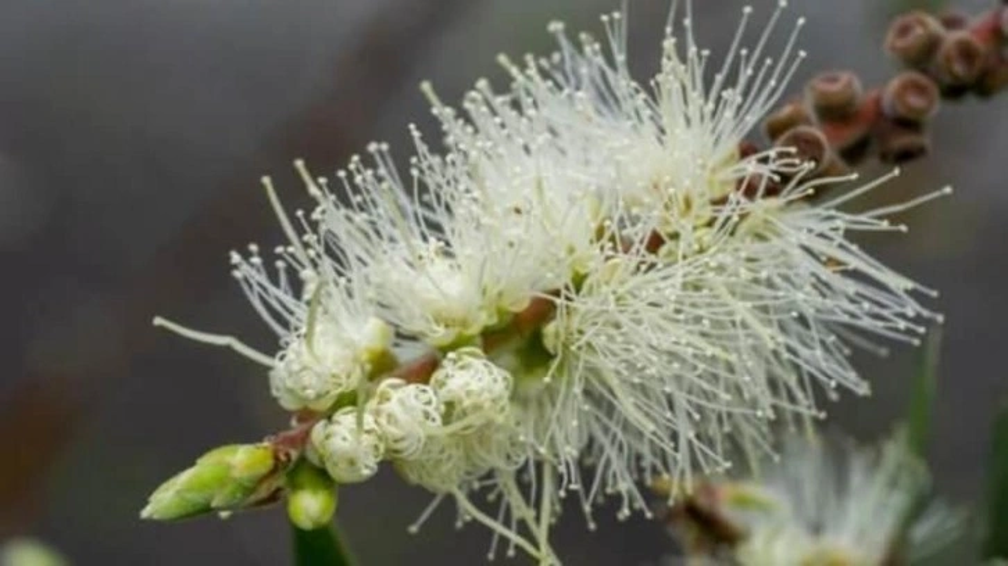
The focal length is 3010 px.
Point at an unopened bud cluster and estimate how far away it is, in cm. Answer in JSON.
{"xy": [425, 426], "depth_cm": 20.1}
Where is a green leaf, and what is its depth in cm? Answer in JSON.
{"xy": [924, 396], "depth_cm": 23.4}
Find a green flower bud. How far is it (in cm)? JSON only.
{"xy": [215, 483], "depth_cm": 19.2}
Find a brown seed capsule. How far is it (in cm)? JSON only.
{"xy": [812, 150], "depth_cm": 21.3}
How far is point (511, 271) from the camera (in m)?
0.209
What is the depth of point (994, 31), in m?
0.220
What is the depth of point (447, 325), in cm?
20.8
